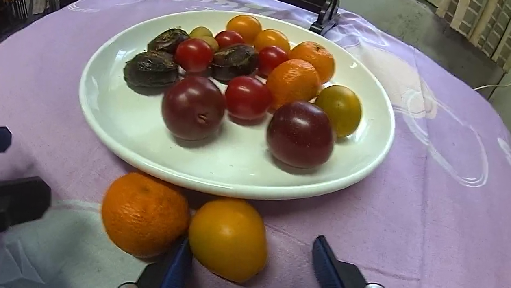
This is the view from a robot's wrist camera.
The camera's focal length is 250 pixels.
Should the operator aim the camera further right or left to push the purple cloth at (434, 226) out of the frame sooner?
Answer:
left
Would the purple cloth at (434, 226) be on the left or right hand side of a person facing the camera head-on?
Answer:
left
